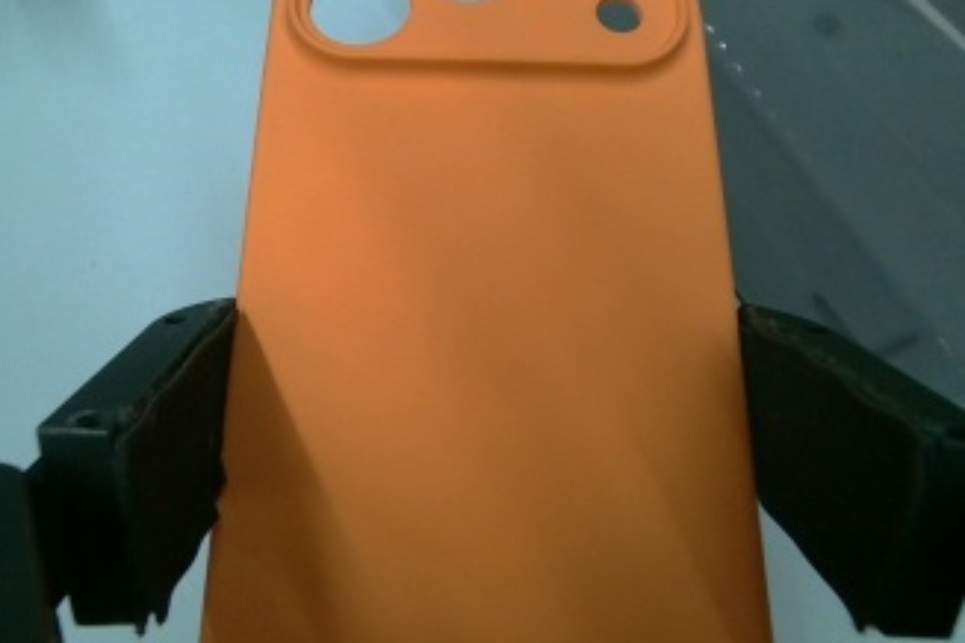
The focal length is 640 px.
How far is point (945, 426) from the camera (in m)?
0.06
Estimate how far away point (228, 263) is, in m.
0.18
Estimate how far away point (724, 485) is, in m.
0.08
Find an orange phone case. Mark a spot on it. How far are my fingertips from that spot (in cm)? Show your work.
Where the fingertips would meet: at (468, 326), depth ≈ 11.2 cm
Orange phone case: at (491, 491), depth ≈ 7.7 cm
Ahead = object depth - fingertip depth = 7.7 - 11.2 = -3.5 cm
Right of the fingertips ≈ 0.0 cm
Down from the fingertips ≈ 1.8 cm
Straight-line distance = sqrt(ahead^2 + right^2 + down^2) = sqrt((-3.5)^2 + 0.0^2 + 1.8^2) = 3.9 cm
